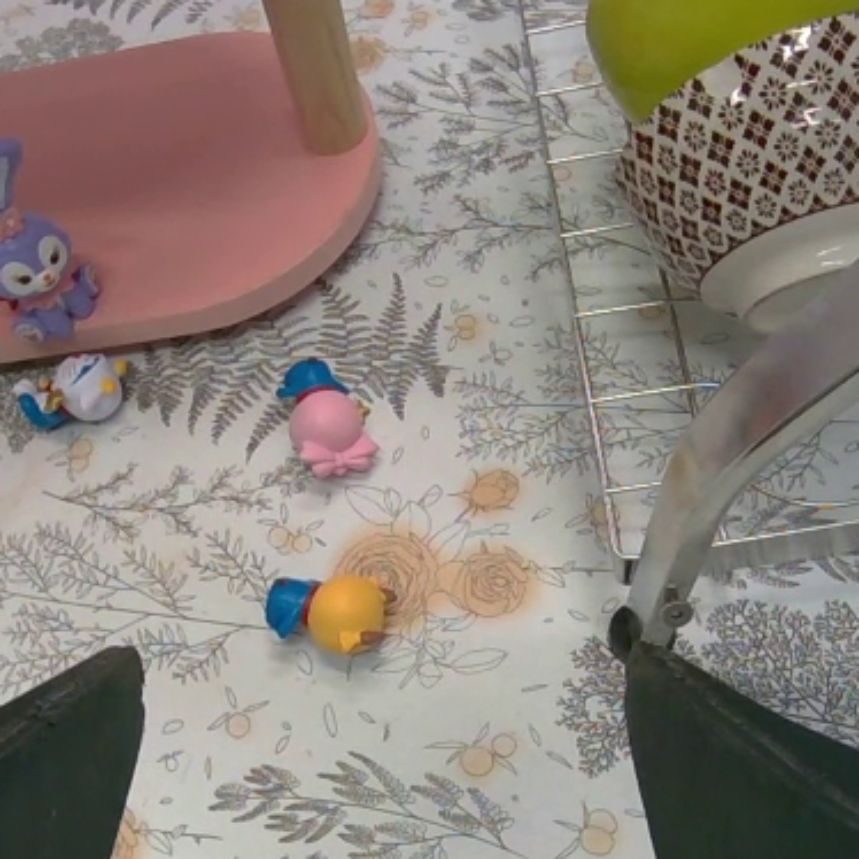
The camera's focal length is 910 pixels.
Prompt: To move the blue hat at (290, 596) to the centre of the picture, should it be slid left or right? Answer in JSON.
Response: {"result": "right"}

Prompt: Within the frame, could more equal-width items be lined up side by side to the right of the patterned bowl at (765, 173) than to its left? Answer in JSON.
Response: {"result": "no"}

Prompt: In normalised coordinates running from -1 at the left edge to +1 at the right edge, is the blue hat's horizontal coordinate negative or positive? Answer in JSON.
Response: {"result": "negative"}

